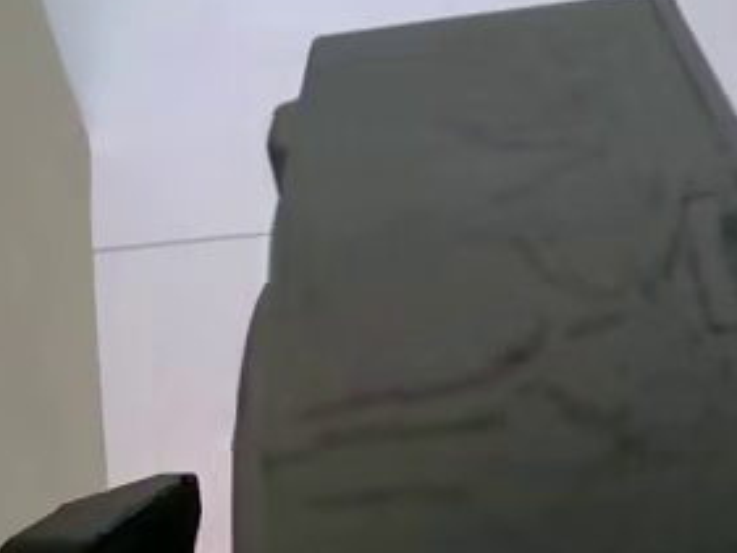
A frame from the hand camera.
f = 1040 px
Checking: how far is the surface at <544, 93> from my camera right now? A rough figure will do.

0.10 m

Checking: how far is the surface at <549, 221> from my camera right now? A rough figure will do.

0.08 m

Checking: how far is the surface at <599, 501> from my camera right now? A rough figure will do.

0.07 m

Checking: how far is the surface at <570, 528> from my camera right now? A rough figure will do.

0.07 m

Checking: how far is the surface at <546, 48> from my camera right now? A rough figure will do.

0.10 m

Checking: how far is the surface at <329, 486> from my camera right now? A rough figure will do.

0.07 m

